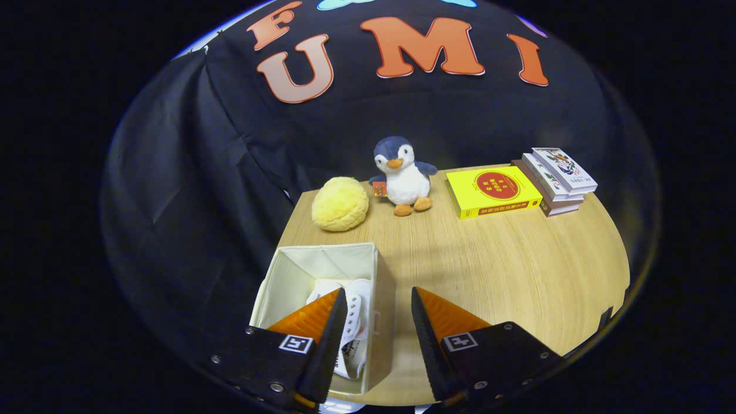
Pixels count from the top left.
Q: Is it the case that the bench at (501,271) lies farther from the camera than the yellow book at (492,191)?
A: No
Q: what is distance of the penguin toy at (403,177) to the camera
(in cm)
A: 47.7 cm
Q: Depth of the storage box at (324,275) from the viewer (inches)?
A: 15.5 in
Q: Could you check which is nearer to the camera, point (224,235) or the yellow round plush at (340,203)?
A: The yellow round plush at (340,203)
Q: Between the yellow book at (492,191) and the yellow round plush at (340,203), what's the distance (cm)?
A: 41.2 cm
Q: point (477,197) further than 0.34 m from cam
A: Yes
